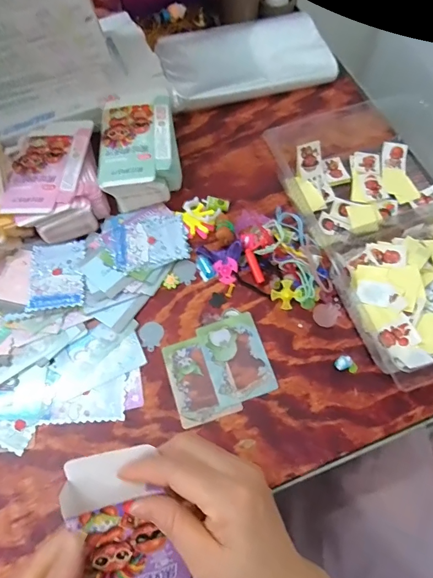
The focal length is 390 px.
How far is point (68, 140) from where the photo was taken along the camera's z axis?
1.601 feet

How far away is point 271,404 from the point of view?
398mm

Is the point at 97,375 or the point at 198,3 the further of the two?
the point at 198,3

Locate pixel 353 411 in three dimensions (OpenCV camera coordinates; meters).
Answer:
(0.137, 0.123, 0.395)

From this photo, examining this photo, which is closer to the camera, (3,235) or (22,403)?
(22,403)

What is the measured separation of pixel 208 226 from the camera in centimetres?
48.0

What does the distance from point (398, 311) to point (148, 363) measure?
0.26 metres

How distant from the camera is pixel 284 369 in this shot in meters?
0.41

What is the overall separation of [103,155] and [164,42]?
0.26 metres

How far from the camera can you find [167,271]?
18.04 inches

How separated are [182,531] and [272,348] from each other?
0.699 feet

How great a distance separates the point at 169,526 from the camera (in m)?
0.25

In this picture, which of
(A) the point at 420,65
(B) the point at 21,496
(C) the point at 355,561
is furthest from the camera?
(A) the point at 420,65

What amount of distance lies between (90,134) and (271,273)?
0.954 feet

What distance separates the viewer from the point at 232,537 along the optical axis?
0.747 ft

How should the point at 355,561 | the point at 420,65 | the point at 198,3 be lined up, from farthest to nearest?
the point at 420,65
the point at 198,3
the point at 355,561

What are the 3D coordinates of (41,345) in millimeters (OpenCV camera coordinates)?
(-188, 61, 424)

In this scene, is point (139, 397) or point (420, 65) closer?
point (139, 397)

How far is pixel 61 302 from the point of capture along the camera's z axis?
17.18 inches

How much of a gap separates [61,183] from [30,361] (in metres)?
0.20

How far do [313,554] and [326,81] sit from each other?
24.54 inches

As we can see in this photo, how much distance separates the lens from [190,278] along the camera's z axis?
459 mm

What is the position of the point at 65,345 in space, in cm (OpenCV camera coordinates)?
(-16.4, 6.1, 42.8)
